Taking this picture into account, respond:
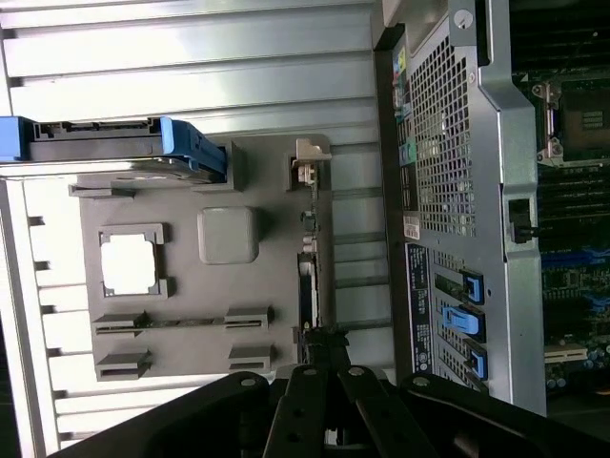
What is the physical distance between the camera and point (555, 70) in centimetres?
30.8

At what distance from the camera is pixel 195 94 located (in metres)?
0.33

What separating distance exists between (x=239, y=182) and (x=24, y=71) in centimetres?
21.6

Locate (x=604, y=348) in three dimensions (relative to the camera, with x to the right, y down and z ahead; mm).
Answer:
(266, 102, 328)

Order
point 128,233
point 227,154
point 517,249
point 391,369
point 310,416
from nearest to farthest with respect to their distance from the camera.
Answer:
point 310,416 → point 517,249 → point 227,154 → point 128,233 → point 391,369

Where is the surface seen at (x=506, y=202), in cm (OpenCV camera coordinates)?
(9.1, -1.4, 16.7)

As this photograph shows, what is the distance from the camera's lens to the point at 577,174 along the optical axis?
1.033 feet

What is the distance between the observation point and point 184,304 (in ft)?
1.09

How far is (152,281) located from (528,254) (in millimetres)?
275

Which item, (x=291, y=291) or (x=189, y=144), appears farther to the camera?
(x=291, y=291)

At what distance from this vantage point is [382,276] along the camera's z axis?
338 millimetres

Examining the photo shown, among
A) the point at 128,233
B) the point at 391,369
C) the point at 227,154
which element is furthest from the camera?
the point at 391,369

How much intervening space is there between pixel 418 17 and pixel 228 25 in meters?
0.16

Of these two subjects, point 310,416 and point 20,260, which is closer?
point 310,416

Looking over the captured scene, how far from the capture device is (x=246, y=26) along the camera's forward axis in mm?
320

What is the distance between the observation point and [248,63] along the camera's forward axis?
1.059ft

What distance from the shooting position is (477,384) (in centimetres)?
20.8

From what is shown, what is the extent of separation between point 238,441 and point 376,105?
279mm

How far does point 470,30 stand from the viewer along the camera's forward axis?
6.84 inches

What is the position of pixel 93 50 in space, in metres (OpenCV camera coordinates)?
(-0.182, -0.159, 0.321)

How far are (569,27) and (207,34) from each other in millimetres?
302

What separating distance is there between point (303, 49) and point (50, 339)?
34.8cm

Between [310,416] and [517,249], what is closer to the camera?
[310,416]
